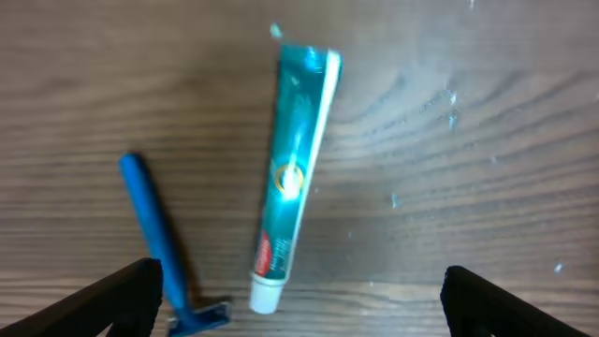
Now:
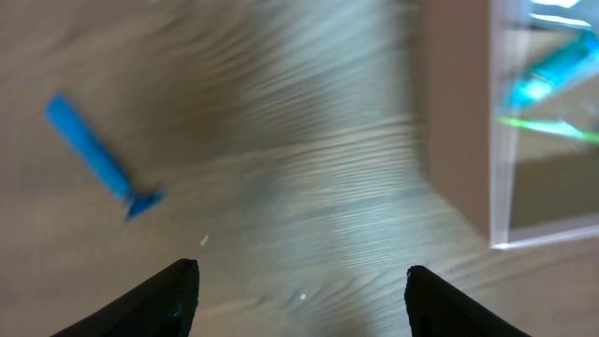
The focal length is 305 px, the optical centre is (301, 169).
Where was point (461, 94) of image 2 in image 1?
out of view
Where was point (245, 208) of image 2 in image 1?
out of view
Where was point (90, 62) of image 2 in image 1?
[195, 119]
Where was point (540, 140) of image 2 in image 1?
out of view
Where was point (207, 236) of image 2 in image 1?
out of view
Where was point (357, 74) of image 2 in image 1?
[547, 210]
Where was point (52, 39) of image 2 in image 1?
[160, 84]
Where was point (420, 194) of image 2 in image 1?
out of view
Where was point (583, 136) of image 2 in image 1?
out of view
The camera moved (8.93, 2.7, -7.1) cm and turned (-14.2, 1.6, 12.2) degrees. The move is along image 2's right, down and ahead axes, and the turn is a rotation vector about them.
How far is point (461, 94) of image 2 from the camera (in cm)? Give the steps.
Match in image 1: out of view, so can't triangulate
Depth ≈ 24.2 cm
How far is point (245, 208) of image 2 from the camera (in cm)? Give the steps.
Match in image 1: out of view, so can't triangulate
Depth ≈ 28.7 cm
